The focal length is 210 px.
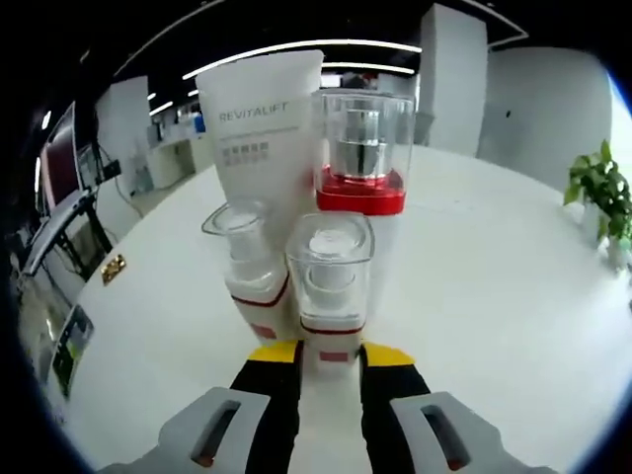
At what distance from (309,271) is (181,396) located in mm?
167

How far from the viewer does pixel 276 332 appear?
107 mm

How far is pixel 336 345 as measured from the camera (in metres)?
0.09

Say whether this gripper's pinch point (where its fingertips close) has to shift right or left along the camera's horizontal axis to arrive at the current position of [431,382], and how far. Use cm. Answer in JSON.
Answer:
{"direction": "right", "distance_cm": 6.8}

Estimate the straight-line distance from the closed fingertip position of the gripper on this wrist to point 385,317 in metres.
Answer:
0.06

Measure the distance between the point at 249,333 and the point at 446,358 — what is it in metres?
0.17

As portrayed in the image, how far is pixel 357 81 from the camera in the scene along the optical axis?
3096 mm

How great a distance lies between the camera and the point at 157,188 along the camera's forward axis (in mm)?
2369

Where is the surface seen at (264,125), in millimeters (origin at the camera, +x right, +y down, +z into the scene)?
(-27, -51, 74)

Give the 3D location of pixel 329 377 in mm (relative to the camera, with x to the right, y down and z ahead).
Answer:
(0, 97, 134)

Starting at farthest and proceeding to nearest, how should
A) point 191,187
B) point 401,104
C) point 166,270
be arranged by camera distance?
point 191,187, point 166,270, point 401,104

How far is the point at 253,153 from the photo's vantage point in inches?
3.16

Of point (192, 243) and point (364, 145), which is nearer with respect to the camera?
point (364, 145)

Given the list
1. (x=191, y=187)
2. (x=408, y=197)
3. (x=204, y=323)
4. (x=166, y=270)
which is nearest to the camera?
(x=204, y=323)

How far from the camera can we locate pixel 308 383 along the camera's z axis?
0.13 meters

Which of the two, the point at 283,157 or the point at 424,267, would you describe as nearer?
the point at 283,157

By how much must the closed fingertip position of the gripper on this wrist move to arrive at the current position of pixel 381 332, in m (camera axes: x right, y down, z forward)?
(0.033, 0.017, 0.036)

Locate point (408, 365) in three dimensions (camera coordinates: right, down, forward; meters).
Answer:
(0.035, 0.053, 0.078)

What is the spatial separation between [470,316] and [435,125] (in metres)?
2.58

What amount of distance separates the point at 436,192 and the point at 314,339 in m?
0.41

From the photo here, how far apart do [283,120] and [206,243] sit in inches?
9.76

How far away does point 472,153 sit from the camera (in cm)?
201.2

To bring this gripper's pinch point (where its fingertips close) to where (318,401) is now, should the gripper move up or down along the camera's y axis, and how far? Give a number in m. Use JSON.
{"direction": "down", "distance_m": 0.054}

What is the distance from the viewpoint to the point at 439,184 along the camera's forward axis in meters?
0.42

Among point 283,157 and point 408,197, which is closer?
point 283,157

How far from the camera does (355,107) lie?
0.06 metres
